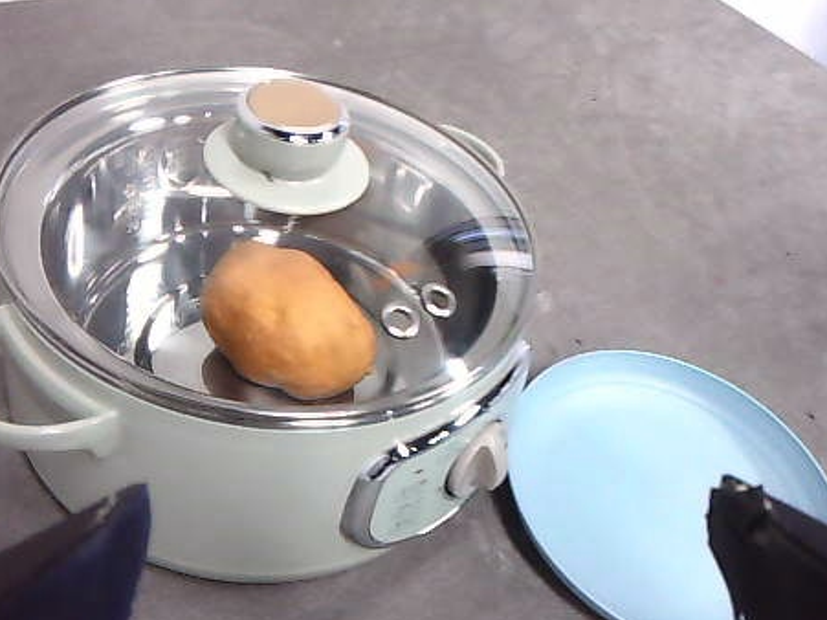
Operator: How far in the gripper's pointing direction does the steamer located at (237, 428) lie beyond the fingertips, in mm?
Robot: Around 156 mm to go.
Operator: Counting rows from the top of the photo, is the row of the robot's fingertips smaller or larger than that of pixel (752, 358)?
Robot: The row number is larger for the robot's fingertips.
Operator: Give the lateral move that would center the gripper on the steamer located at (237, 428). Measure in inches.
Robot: Looks like 3 in left.
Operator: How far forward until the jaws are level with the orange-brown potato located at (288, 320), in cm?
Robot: 24 cm ahead.
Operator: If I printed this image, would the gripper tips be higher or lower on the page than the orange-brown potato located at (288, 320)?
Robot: The gripper tips are lower in the image.
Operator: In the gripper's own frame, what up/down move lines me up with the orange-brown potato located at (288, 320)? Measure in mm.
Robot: The gripper's vertical error to the orange-brown potato located at (288, 320), expressed in its own frame, is 53 mm down.
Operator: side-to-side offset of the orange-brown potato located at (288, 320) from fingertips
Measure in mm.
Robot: 66 mm left to line up with the orange-brown potato located at (288, 320).
